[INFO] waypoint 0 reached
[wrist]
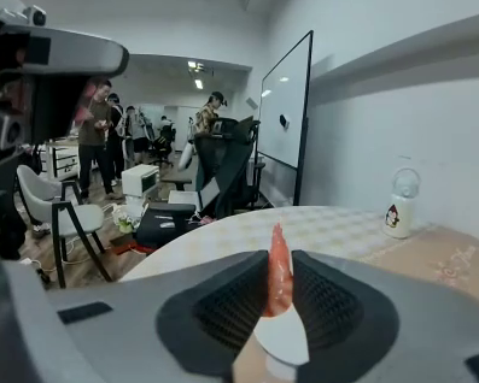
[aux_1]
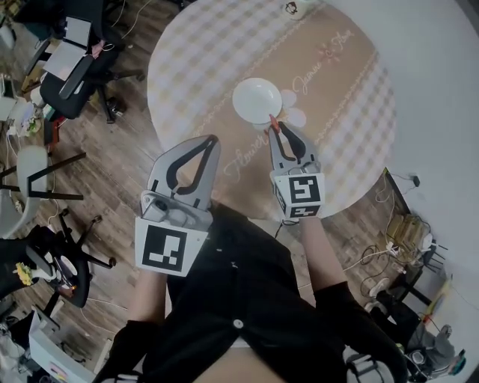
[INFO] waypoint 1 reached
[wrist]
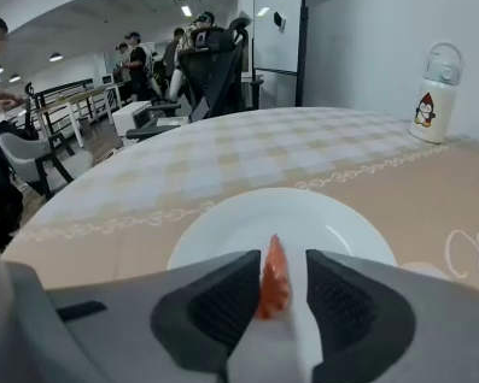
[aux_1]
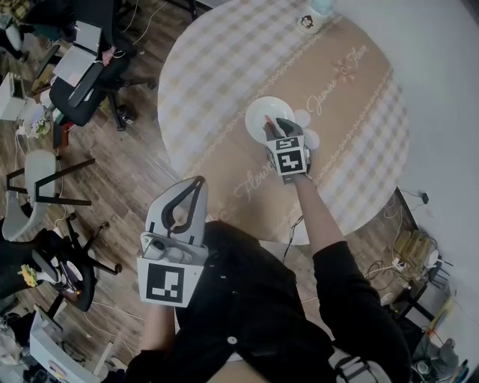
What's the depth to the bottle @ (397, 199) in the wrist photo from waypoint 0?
40.0 centimetres.
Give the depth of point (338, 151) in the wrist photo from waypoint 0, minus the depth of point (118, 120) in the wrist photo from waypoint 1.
-57.8 centimetres.
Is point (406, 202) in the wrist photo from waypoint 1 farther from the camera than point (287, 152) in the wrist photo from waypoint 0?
No.
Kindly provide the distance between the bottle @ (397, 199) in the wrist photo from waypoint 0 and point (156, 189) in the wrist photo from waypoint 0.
243.3 centimetres.
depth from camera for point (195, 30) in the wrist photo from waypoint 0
212.7 centimetres.
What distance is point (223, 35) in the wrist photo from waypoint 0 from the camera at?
220.0 centimetres.
